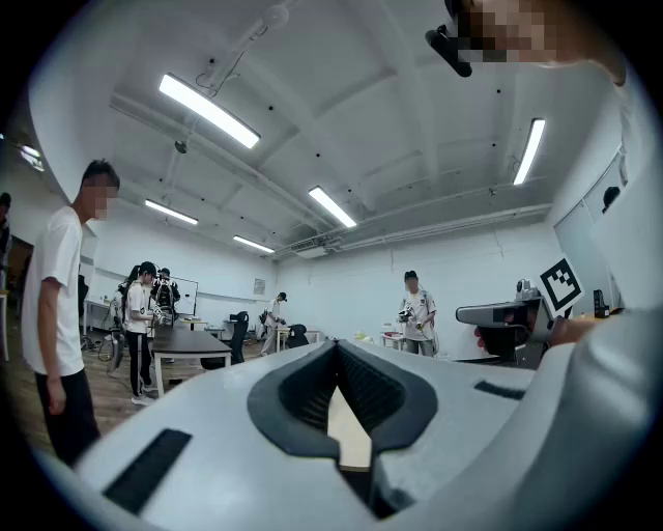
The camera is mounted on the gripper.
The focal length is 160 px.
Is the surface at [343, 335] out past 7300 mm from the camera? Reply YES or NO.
NO.
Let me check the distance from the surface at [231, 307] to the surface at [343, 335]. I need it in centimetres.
~362.6 cm.
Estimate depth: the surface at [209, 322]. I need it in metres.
~3.772 m.
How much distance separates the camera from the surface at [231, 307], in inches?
~175.0 in.
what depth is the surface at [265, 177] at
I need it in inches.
~100.2 in.
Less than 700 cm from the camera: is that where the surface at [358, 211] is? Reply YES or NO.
YES.
